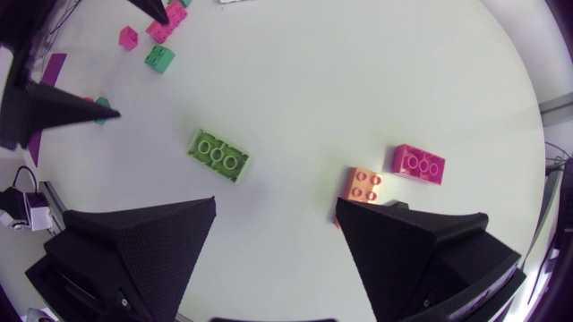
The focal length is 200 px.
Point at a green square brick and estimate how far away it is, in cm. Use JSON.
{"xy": [216, 153], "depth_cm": 19.8}
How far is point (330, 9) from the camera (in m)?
0.222
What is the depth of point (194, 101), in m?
0.223
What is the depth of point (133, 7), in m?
0.258
